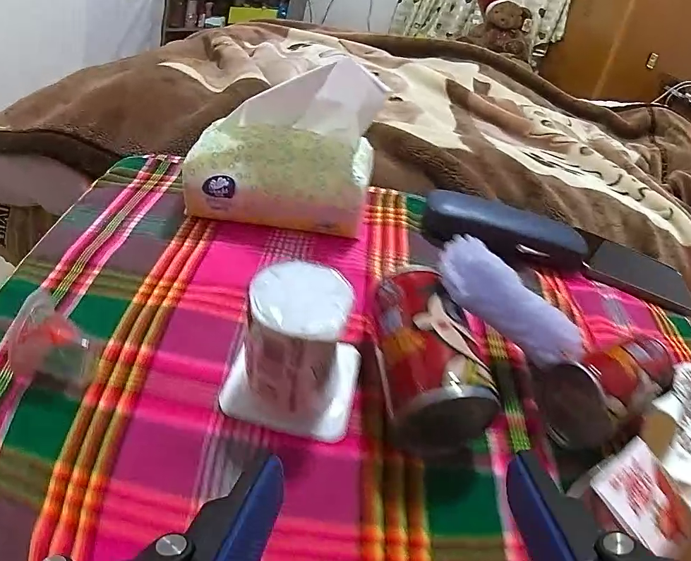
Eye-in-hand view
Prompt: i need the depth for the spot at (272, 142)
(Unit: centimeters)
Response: The spot at (272, 142) sits about 30.4 centimeters away.

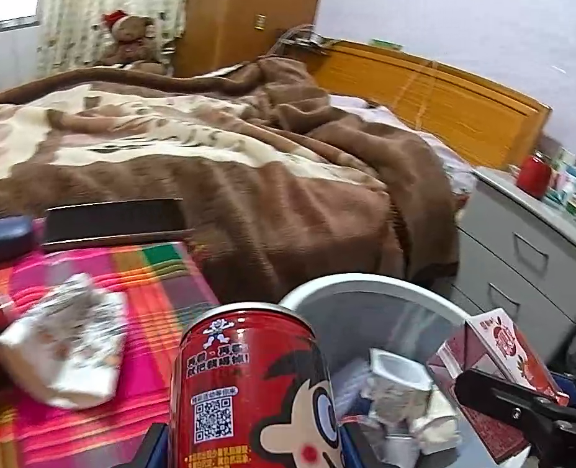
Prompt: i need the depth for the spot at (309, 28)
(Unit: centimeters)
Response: The spot at (309, 28) sits about 196.5 centimeters away.

